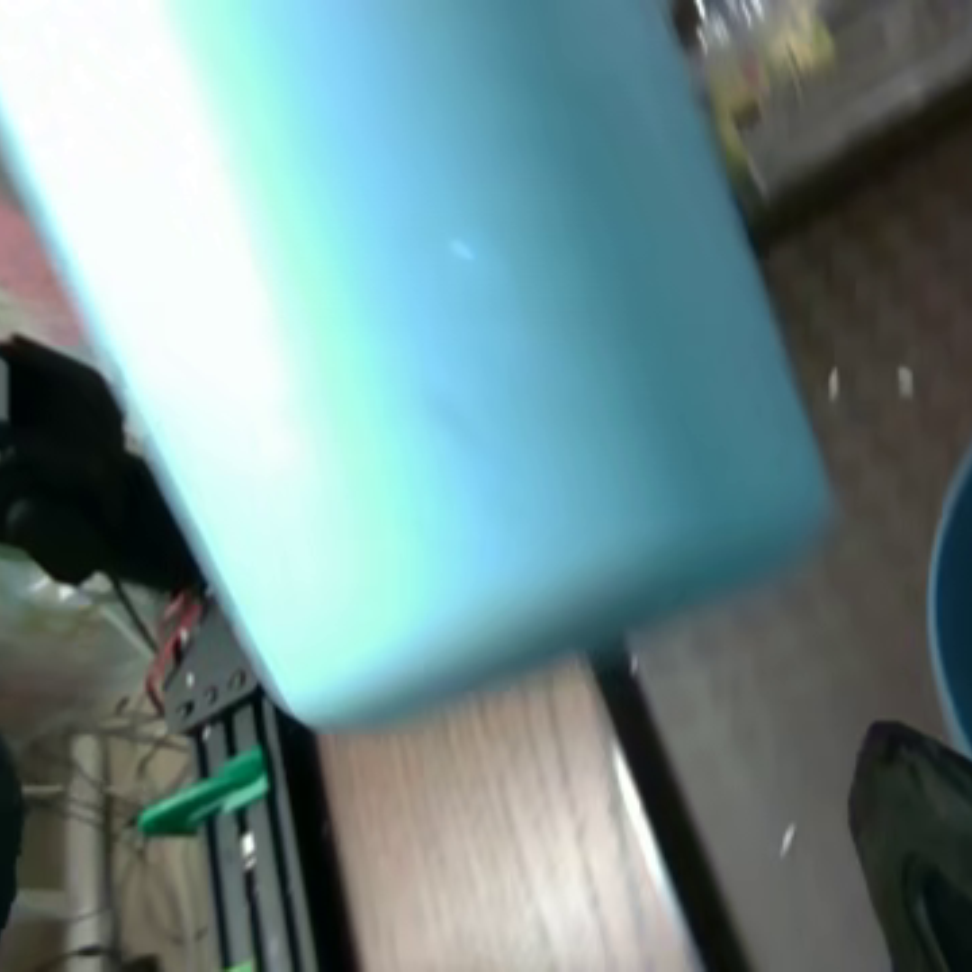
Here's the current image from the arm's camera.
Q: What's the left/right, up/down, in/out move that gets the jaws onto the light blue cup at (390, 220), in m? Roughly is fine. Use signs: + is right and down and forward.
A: +0.00, -0.06, +0.00
